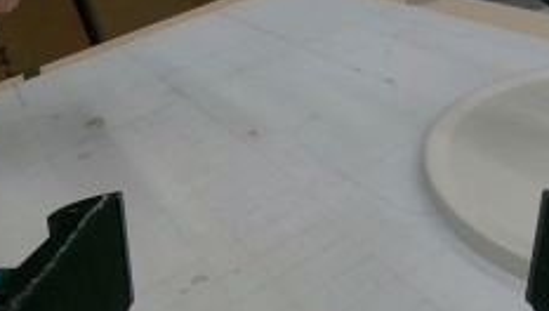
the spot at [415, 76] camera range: 16.2 inches
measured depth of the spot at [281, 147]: 14.2 inches
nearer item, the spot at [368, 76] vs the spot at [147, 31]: the spot at [368, 76]
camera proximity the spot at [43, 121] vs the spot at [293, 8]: the spot at [43, 121]
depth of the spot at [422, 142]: 13.1 inches
